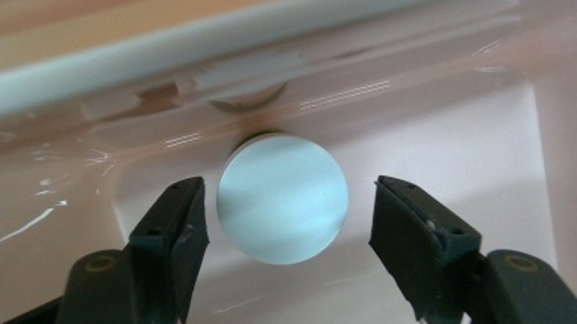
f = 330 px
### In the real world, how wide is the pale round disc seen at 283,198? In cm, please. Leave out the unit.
4.0

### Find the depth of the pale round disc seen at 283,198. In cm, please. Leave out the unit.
10.0

